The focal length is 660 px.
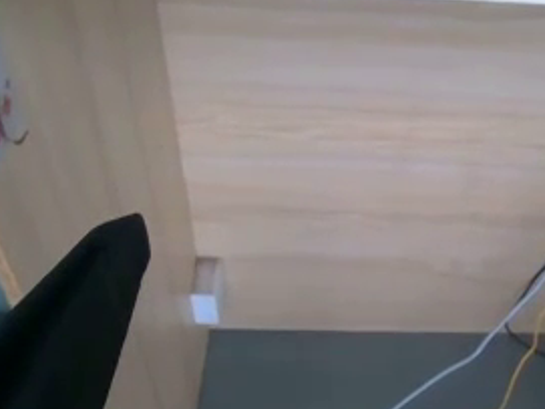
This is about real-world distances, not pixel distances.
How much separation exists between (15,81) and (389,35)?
1.873ft

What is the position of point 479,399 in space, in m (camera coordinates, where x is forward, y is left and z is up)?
(1.186, -0.386, -0.361)

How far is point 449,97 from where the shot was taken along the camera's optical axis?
0.923 metres

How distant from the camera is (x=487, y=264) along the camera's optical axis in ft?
3.783

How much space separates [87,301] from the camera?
0.342 feet

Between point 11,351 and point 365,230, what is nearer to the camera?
point 11,351

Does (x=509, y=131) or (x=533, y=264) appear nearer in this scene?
(x=509, y=131)

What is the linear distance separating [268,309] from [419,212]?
1.183 ft

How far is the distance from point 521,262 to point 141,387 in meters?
0.691

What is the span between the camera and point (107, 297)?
0.111 m

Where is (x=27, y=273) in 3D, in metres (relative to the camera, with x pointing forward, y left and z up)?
(0.414, 0.139, -0.041)

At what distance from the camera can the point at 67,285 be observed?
0.104 metres

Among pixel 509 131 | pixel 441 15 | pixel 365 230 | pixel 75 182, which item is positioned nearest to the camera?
pixel 75 182

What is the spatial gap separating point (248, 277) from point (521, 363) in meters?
0.548

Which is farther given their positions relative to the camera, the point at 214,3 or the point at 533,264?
the point at 533,264

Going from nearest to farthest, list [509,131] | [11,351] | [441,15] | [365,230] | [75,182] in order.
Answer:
[11,351] < [75,182] < [441,15] < [509,131] < [365,230]

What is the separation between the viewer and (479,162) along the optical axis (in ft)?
3.269

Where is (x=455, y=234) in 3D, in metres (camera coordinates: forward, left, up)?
(1.108, -0.313, -0.052)

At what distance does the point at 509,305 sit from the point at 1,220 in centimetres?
106.1

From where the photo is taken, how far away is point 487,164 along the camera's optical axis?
999mm

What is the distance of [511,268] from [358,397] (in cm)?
36.2

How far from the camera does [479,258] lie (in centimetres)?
114.6

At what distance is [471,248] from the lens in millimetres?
1130
